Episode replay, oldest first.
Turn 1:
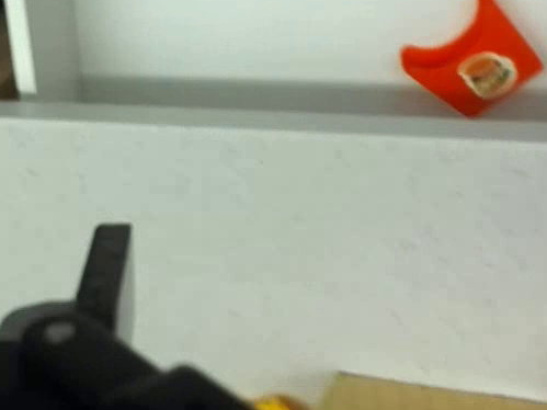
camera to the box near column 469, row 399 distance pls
20.5 in.
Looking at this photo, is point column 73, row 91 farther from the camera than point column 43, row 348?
Yes.
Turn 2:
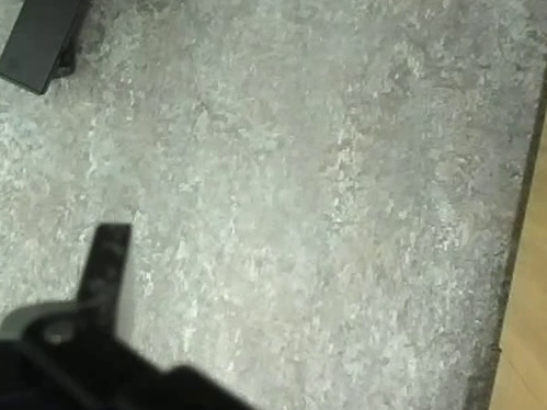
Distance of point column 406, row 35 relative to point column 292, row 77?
6.0 in.
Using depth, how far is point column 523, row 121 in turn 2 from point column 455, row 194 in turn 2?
4.8 in.
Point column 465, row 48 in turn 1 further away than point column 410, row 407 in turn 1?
Yes.
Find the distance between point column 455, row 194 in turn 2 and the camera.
41.5 in.
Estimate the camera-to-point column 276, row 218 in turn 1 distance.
19.2 in.
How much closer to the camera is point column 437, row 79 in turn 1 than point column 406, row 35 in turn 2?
17.2 in.
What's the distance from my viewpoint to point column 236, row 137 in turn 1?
18.4 in.
